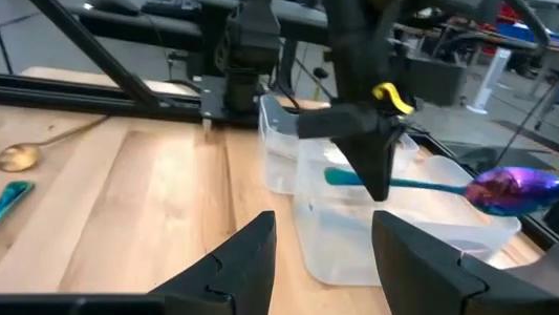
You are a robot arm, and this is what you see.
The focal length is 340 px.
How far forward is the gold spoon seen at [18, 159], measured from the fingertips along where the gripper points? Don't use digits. twenty-four centimetres
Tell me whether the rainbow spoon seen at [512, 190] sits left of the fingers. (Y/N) N
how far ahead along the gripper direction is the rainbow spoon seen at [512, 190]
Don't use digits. twelve centimetres
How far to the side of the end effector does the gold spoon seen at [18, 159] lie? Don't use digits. thirty-one centimetres left
